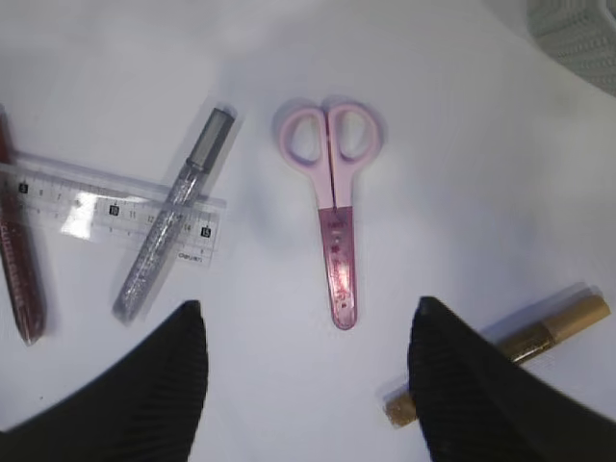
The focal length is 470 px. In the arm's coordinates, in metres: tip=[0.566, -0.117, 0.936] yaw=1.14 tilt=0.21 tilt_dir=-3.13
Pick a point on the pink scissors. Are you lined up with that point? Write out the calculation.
Pink scissors: at (332, 197)
Going straight down, the gripper lands at: (324, 201)
Gap right in the image ~ 0.004 m
Gap up in the image ~ 0.002 m
Image right, in the arm's axes = (cos(yaw), sin(yaw)) = (cos(1.14), sin(1.14)) = (0.418, 0.909)
Image up, in the arm's axes = (-sin(yaw), cos(yaw)) = (-0.909, 0.418)
Move = gap right * image right + gap up * image up = 0.004 * (0.418, 0.909) + 0.002 * (-0.909, 0.418) = (0.000, 0.004) m
Target = tip + move = (0.566, -0.117) + (0.000, 0.004) = (0.566, -0.113) m
Distance to move = sqrt(0.000**2 + 0.004**2) = 0.004 m
Lined up (within 0.02 m)? 0.004 < 0.02, so yes
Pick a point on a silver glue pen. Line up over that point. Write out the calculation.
Silver glue pen: at (171, 217)
Going straight down, the gripper lands at: (324, 201)
Gap right in the image ~ -0.082 m
Gap up in the image ~ -0.008 m
Image right, in the arm's axes = (cos(yaw), sin(yaw)) = (cos(1.14), sin(1.14)) = (0.418, 0.909)
Image up, in the arm's axes = (-sin(yaw), cos(yaw)) = (-0.909, 0.418)
Move = gap right * image right + gap up * image up = -0.082 * (0.418, 0.909) + (-0.008) * (-0.909, 0.418) = (-0.027, -0.078) m
Target = tip + move = (0.566, -0.117) + (-0.027, -0.078) = (0.539, -0.195) m
Distance to move = sqrt((-0.027)**2 + (-0.078)**2) = 0.083 m
Lined up before moving (within 0.02 m)? 0.083 >= 0.02, so no
